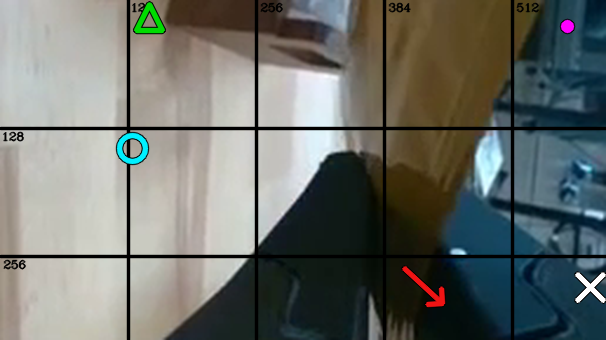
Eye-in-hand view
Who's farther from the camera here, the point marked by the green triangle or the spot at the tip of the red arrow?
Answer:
point marked by the green triangle
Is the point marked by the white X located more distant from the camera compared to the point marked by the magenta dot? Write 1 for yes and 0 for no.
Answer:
0
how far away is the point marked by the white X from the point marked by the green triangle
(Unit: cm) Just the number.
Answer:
23.8
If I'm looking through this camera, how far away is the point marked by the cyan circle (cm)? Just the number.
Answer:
28.9
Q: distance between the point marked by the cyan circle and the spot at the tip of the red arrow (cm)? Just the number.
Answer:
22.4
